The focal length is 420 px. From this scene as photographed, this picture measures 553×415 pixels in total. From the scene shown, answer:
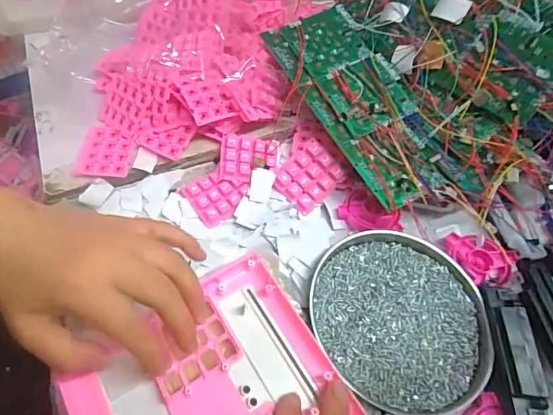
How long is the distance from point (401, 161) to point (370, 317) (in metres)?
0.137

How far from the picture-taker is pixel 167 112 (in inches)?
15.83

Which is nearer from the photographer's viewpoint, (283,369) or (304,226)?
(283,369)

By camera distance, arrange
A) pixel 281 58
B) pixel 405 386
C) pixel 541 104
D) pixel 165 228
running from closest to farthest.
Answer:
pixel 165 228
pixel 405 386
pixel 541 104
pixel 281 58

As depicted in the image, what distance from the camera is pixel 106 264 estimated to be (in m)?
0.236

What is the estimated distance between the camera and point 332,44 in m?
0.426

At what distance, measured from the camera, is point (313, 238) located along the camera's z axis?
39.1 centimetres

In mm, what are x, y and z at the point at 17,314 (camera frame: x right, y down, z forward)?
(-150, 63, 231)

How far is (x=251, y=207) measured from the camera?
397 mm

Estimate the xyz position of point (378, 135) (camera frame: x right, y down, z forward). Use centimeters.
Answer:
(9.0, -6.6, 39.5)

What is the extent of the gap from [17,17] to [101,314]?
1.382ft

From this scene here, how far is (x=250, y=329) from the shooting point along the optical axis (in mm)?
314

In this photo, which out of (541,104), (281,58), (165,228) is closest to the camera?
(165,228)

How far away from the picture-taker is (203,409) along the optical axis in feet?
0.933

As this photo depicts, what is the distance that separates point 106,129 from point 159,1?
0.606ft

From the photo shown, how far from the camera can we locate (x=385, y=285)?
374 millimetres

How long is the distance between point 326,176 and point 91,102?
0.871ft

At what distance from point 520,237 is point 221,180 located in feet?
0.853

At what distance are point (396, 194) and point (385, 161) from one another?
0.032 metres

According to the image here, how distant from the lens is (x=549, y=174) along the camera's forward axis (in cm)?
38.2

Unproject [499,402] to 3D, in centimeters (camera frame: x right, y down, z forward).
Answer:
(15.5, 13.7, 33.6)

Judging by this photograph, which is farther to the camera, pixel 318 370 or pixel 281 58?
pixel 281 58

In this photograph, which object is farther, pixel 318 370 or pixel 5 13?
pixel 5 13
